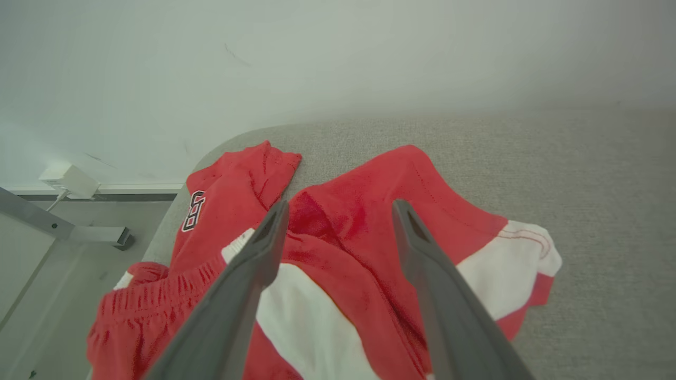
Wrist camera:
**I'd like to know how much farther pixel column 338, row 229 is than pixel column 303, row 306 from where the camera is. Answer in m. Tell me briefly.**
0.032 meters behind.

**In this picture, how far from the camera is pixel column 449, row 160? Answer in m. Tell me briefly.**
The depth is 0.225 meters.

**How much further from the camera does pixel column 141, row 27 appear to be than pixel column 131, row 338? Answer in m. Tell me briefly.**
Around 0.216 meters, I think.

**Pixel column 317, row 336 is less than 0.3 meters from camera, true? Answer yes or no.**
Yes

